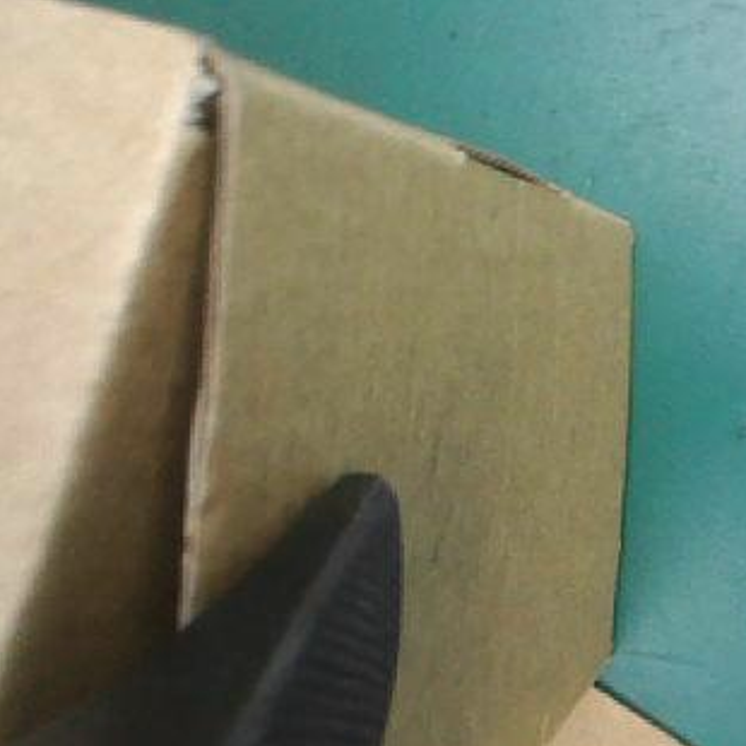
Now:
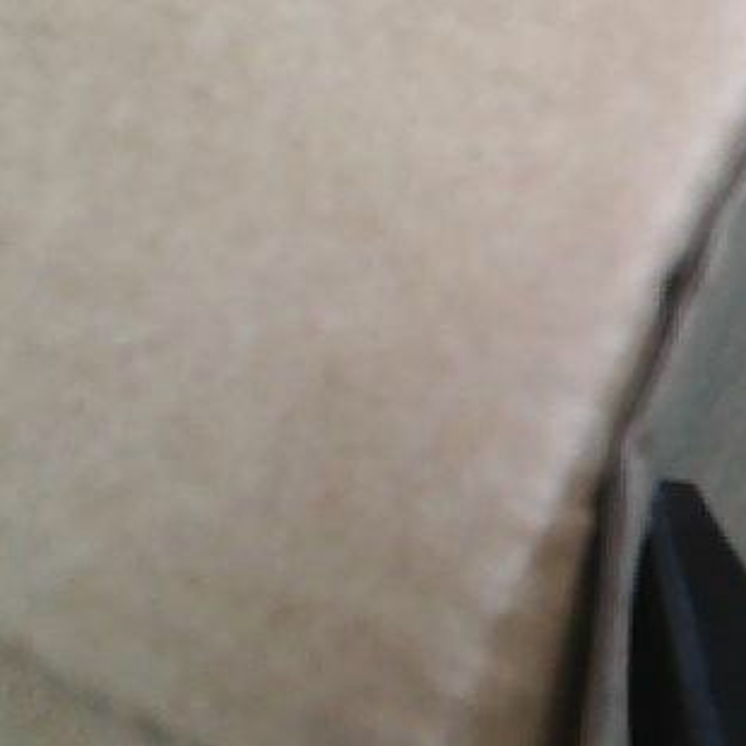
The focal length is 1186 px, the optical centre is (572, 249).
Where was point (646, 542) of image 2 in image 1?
on the gripper
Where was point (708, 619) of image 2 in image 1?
on the gripper
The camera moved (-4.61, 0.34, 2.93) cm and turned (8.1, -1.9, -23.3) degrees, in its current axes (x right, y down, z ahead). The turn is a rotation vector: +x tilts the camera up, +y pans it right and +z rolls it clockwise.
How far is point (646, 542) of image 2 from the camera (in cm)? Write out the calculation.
Match in image 1: it moves with the camera, so can't triangulate
Depth ~ 10.3 cm
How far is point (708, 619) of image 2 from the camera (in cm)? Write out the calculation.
Match in image 1: it moves with the camera, so can't triangulate
Depth ~ 9.0 cm
